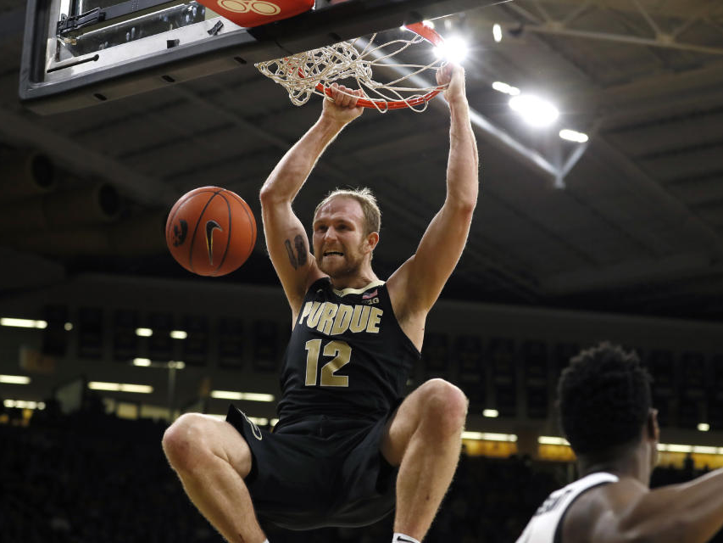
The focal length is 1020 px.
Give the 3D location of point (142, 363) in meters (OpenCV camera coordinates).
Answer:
(-3.99, 1.68, 18.57)

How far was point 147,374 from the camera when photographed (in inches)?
731

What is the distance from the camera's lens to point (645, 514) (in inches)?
96.3

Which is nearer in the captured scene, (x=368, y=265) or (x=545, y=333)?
(x=368, y=265)

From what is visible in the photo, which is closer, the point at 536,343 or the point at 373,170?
the point at 373,170

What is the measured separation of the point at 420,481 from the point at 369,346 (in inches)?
27.2

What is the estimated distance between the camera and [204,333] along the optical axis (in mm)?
19125

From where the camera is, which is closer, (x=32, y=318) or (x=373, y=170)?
(x=373, y=170)

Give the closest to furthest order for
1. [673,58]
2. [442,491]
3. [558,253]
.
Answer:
[442,491]
[673,58]
[558,253]

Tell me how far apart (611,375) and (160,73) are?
2175 mm

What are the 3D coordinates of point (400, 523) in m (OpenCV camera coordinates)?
(0.13, 0.87, 3.51)

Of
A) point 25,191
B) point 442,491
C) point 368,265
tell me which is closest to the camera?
point 442,491

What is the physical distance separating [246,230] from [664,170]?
11.0m

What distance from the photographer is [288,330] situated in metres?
19.9

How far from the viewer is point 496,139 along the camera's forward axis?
12939 mm

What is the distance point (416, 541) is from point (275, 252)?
4.91 ft

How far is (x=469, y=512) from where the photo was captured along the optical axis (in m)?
16.8

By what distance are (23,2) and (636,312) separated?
1388cm

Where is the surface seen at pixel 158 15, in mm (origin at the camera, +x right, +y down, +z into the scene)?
(-811, -1023, 4074)

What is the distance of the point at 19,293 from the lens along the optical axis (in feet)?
60.3

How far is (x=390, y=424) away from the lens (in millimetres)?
3798

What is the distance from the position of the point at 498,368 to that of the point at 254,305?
4.95 m

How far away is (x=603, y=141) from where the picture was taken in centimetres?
1364
